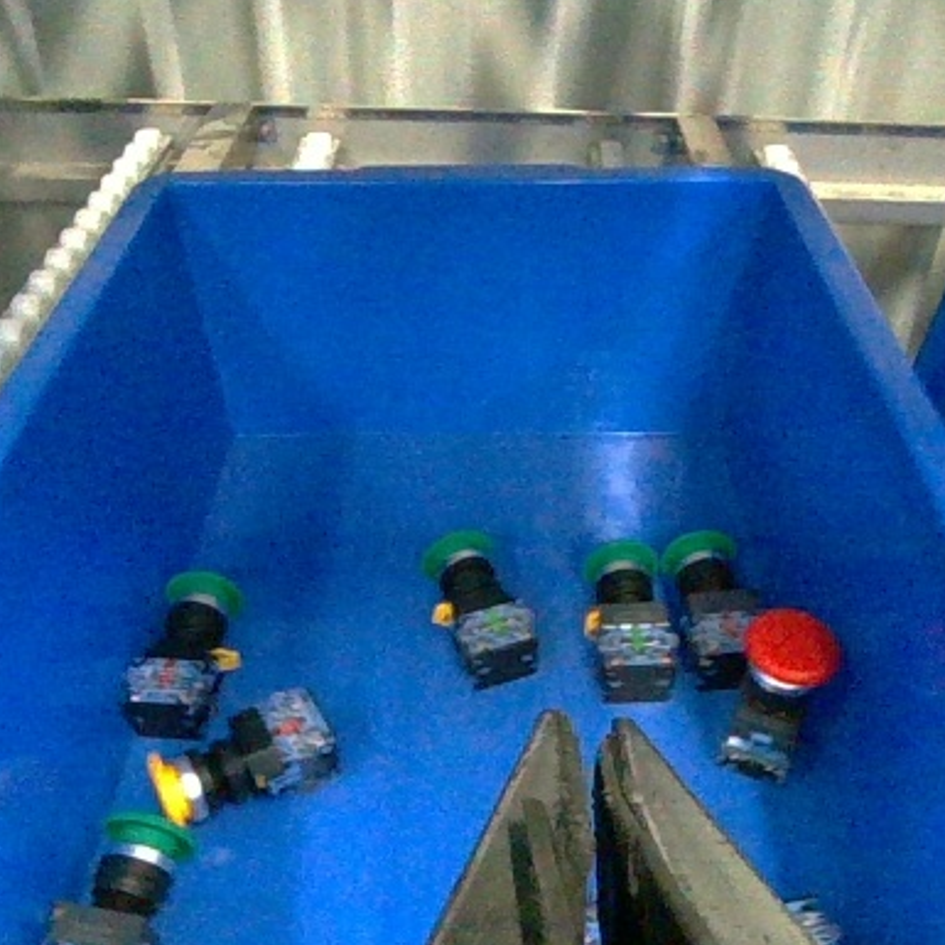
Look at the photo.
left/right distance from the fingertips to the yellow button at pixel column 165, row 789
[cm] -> Left: 14.5 cm
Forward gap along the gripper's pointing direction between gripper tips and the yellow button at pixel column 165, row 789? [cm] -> 22.2 cm
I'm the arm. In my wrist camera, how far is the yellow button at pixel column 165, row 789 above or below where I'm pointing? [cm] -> Down: 22.8 cm
